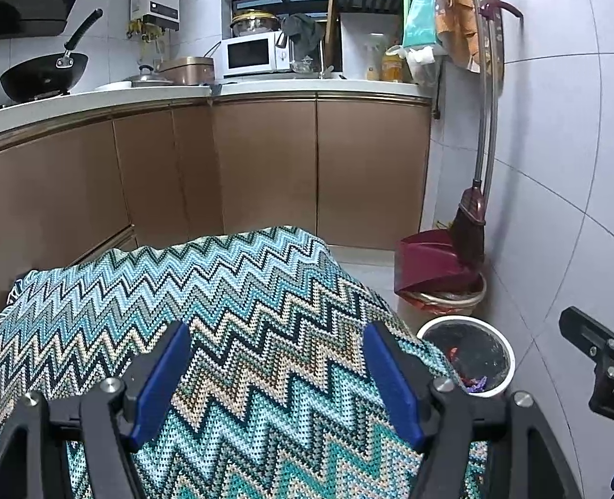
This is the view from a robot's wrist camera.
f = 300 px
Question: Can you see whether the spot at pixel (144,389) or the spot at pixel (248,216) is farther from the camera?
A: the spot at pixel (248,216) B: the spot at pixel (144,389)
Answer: A

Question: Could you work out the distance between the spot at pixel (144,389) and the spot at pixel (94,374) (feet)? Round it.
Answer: 1 ft.

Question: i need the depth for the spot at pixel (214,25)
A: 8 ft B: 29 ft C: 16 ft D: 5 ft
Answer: D

